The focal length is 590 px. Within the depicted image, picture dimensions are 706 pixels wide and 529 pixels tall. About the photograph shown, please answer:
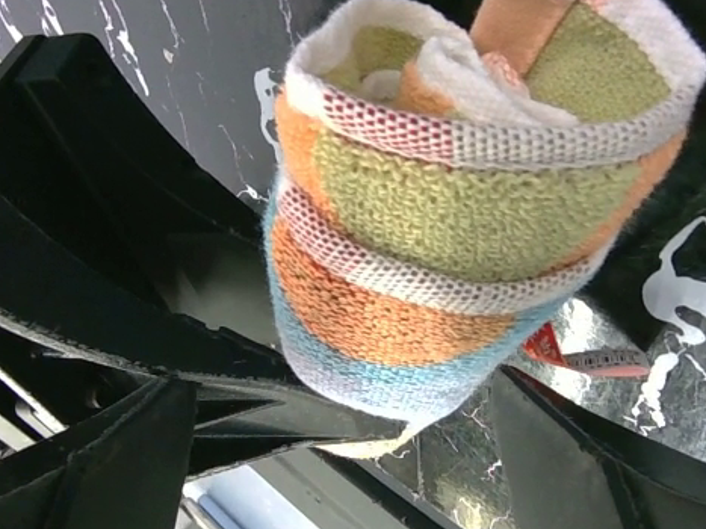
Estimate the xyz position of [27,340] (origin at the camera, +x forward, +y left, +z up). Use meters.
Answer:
(0.123, 0.069, -0.016)

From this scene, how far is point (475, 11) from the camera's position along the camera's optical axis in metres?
0.124

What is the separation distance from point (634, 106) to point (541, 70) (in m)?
0.021

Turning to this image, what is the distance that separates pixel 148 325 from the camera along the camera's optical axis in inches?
5.07

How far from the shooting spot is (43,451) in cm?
9.0

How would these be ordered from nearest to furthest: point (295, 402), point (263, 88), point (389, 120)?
point (389, 120) < point (295, 402) < point (263, 88)

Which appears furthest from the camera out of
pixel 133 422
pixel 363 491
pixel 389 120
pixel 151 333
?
pixel 363 491

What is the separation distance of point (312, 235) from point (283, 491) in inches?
16.12

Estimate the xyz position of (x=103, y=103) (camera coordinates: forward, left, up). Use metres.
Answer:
(0.141, 0.059, 0.038)

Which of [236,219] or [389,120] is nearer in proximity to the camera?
[389,120]

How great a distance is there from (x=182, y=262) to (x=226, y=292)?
0.016 meters

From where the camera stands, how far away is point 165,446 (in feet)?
0.393

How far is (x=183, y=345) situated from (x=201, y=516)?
74.0 centimetres

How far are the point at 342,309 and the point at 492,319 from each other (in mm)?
25

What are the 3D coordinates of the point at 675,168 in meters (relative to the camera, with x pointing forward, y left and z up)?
(0.112, -0.060, 0.018)

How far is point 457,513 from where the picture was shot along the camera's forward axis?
0.863ft

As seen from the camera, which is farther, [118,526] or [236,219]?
[236,219]

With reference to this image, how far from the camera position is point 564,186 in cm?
8.3

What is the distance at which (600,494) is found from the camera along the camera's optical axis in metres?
0.084

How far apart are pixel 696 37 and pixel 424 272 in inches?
2.32

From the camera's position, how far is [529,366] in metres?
0.171

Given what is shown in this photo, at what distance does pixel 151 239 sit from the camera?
162 millimetres

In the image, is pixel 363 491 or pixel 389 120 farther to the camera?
pixel 363 491
